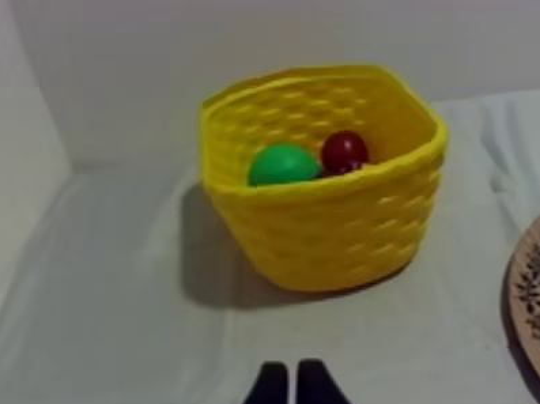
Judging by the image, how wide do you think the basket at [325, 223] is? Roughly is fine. 18cm
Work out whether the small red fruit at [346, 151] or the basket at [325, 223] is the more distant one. The small red fruit
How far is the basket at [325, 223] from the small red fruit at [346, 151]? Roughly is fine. 18cm
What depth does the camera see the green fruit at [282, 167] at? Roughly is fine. 48cm
